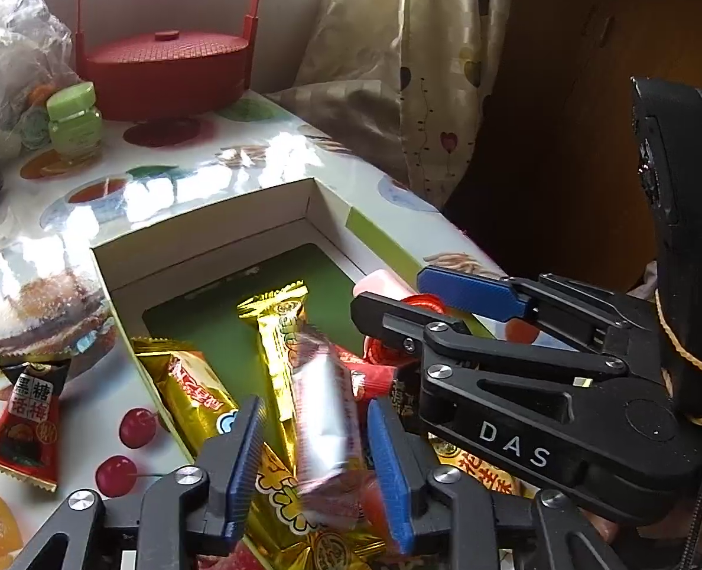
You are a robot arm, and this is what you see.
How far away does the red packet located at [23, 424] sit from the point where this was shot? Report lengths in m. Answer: 0.098 m from the camera.
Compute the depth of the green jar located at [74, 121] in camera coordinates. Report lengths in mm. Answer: It's about 232 mm away.
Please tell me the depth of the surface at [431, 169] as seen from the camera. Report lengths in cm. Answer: The surface at [431, 169] sits about 63.0 cm away.
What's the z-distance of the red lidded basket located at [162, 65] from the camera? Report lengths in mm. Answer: Approximately 288 mm.
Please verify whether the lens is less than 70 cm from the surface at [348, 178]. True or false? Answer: True
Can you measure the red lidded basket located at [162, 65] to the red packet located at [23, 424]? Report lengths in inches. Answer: My estimate is 13.8 in.
